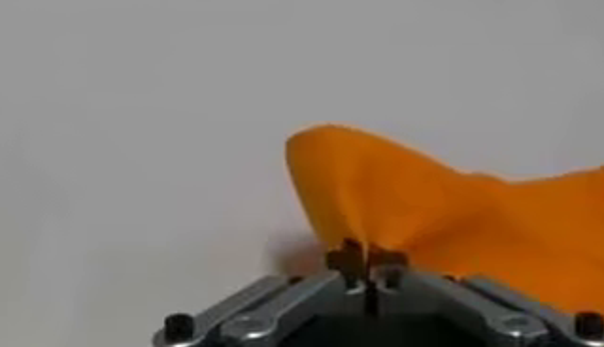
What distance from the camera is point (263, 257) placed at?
308mm

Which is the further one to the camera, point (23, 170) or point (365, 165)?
point (23, 170)

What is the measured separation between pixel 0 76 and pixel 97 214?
11.3 centimetres

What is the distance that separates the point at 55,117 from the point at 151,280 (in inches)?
4.51

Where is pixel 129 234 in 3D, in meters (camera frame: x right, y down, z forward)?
(-0.081, 0.028, 0.300)

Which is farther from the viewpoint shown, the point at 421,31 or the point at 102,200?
the point at 421,31

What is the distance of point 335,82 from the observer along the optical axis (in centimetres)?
41.6

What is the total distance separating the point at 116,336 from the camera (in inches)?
10.48

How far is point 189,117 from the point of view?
363 mm

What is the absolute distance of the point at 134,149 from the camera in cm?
33.7

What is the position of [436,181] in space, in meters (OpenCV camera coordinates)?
(0.060, 0.003, 0.273)

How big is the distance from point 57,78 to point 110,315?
0.157m

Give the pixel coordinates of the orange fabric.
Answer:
(518, 231)

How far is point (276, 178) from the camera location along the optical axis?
0.345m

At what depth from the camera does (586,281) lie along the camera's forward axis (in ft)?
1.002

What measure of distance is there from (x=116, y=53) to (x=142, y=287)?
0.167 metres

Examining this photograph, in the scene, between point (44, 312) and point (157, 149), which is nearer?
point (44, 312)

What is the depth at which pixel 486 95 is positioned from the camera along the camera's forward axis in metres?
0.447
